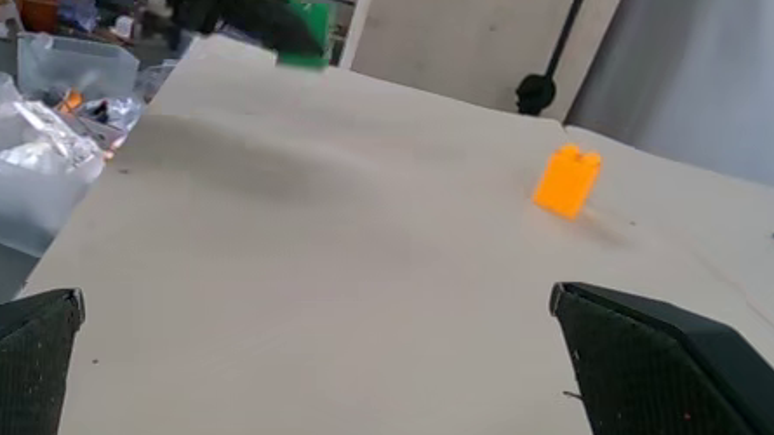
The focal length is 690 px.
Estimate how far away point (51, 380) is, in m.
0.090
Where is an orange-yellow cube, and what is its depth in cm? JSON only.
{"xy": [569, 180], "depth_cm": 48.1}
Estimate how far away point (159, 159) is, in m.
0.384
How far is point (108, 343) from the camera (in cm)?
23.7
